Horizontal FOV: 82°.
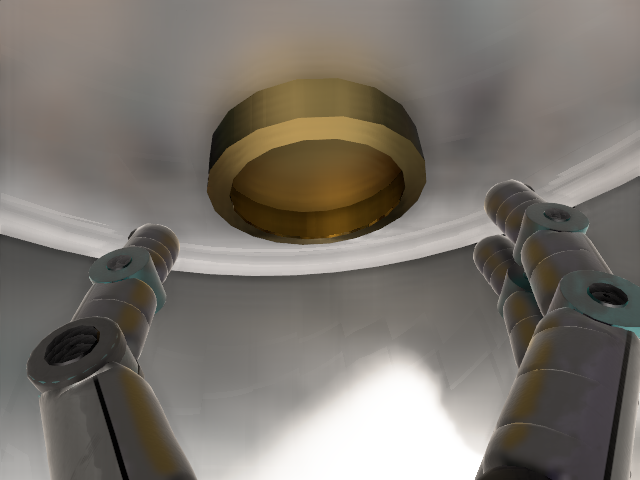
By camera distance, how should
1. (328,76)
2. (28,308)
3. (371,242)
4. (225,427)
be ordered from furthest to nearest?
(371,242), (225,427), (28,308), (328,76)

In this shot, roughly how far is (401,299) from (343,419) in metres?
0.06

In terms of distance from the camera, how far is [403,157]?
109 millimetres

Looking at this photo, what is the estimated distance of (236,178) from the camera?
13.7 cm

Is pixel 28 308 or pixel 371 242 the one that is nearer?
pixel 28 308

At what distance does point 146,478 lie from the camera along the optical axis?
2.12 inches

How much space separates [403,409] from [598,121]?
0.452 ft

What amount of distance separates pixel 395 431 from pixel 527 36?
0.517 ft

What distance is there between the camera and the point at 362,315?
0.19 meters

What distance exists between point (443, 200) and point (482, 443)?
0.338 feet

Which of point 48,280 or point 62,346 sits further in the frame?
point 48,280

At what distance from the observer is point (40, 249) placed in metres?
0.15

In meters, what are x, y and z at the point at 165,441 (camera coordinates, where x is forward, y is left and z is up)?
(0.062, 0.026, -0.033)

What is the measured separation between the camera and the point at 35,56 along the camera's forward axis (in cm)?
8.9

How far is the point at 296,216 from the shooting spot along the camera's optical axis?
159mm

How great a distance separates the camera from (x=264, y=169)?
134 mm

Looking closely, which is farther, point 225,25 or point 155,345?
point 155,345

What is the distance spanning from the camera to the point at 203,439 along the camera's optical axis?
161mm

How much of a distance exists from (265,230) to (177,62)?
0.07 meters

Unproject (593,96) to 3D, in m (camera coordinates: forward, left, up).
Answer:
(0.114, -0.084, 0.044)

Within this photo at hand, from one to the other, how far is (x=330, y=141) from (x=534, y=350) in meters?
0.09

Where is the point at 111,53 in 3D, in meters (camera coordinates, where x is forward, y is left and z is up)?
(0.090, 0.051, 0.045)

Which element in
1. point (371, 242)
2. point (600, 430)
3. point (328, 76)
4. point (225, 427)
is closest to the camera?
point (600, 430)
